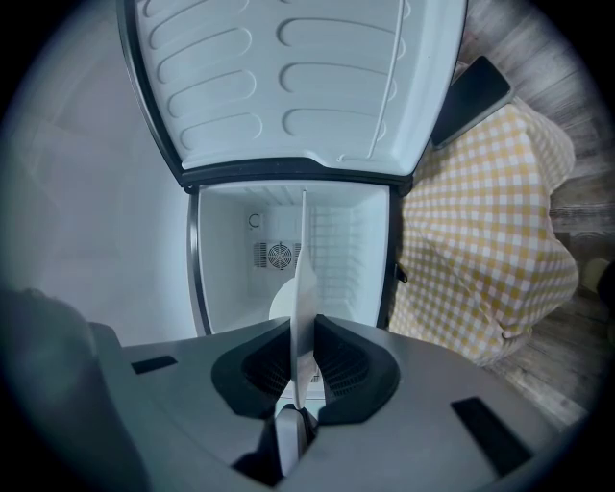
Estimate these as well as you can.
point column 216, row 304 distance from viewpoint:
33.8 cm
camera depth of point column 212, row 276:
33.0 cm
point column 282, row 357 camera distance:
7.5 cm
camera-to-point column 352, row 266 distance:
47.5 cm
